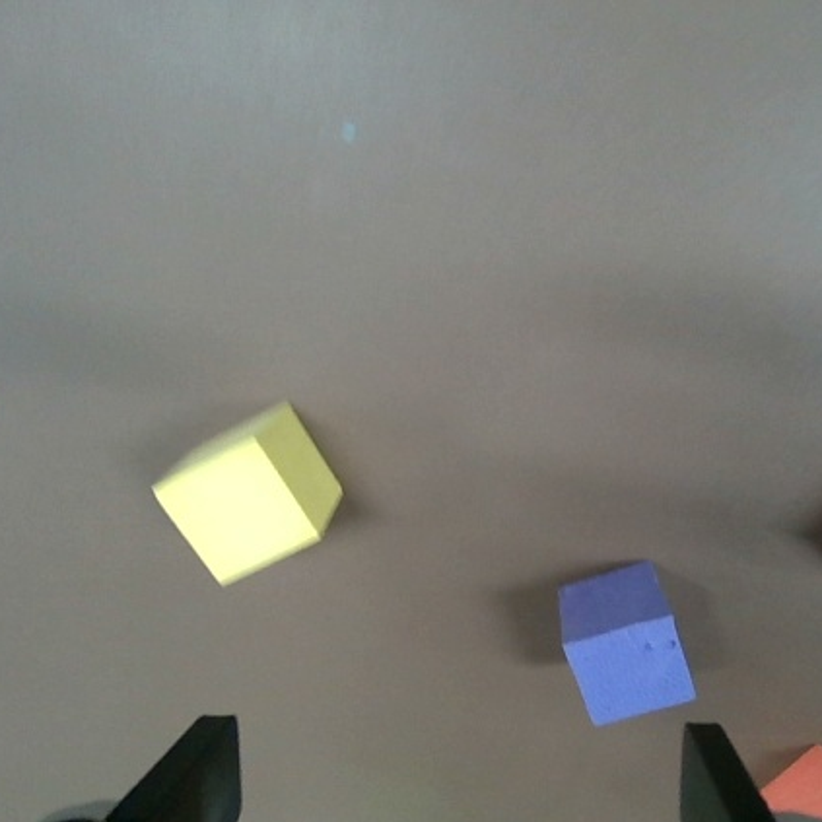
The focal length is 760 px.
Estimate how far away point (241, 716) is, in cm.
50.6
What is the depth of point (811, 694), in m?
0.497
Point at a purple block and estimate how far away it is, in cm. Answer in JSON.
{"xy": [616, 622], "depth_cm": 41.1}
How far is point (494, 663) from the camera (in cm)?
48.8
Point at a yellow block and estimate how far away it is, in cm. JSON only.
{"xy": [255, 496], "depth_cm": 37.7}
